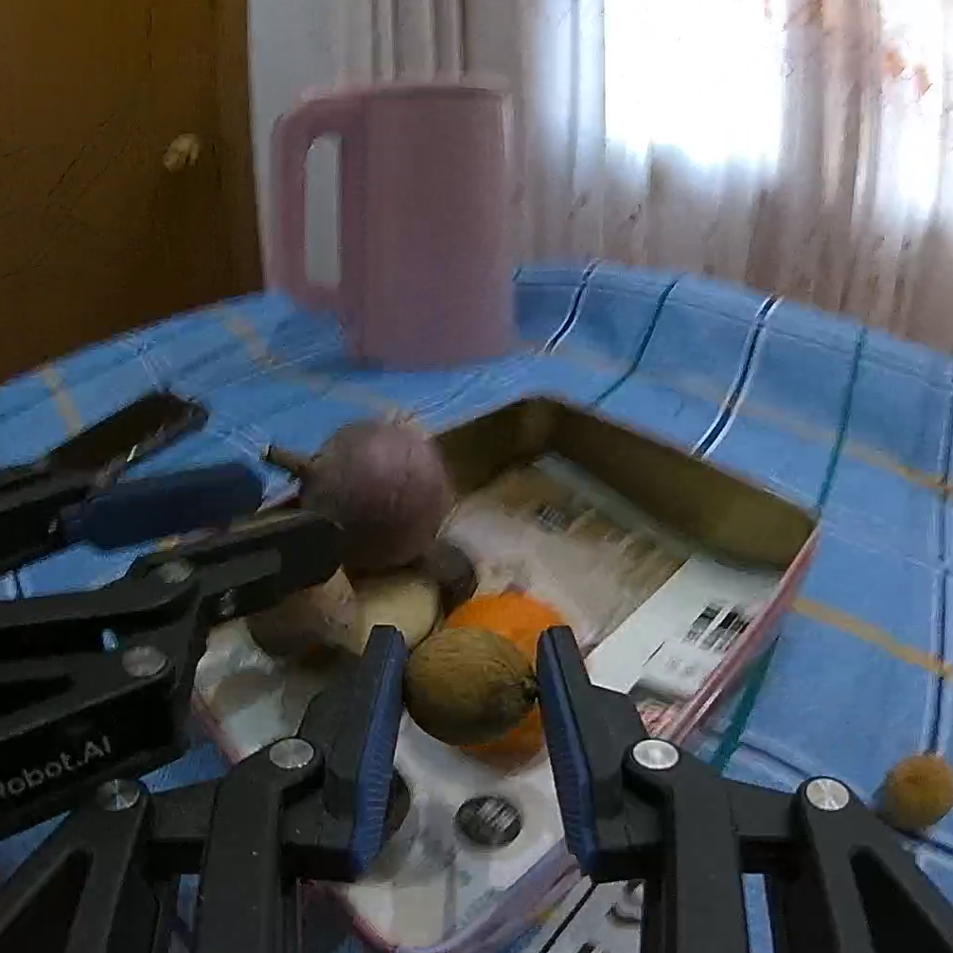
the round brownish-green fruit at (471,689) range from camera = 11.1 cm.
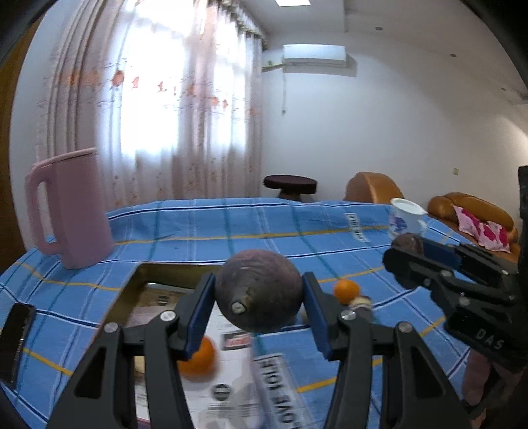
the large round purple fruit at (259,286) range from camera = 9.3 cm.
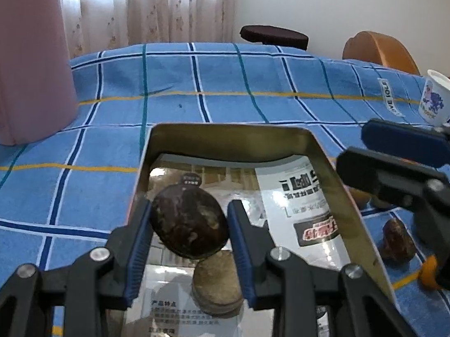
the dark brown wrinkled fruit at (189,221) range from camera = 9.9 cm.
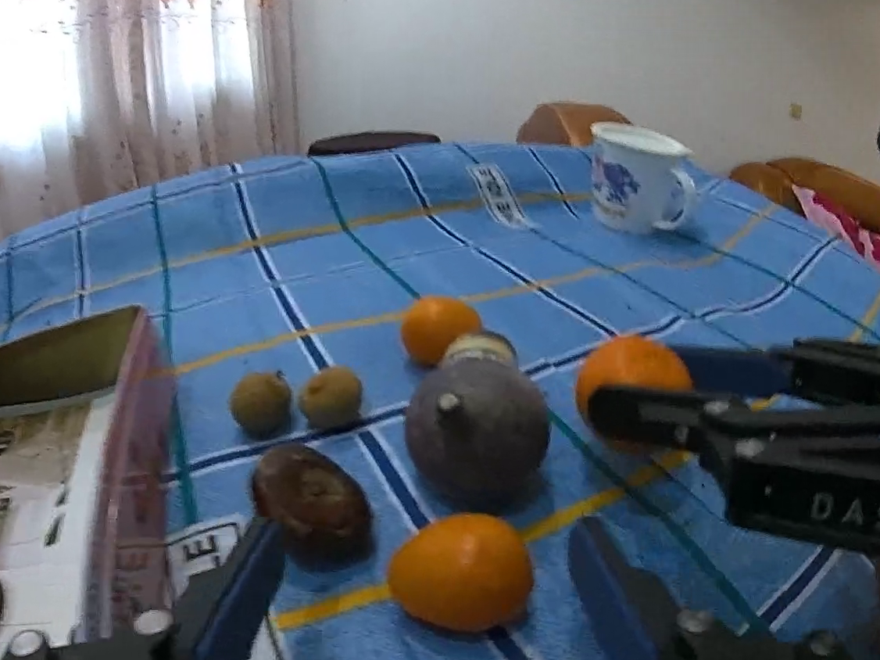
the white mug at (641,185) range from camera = 38.4 cm.
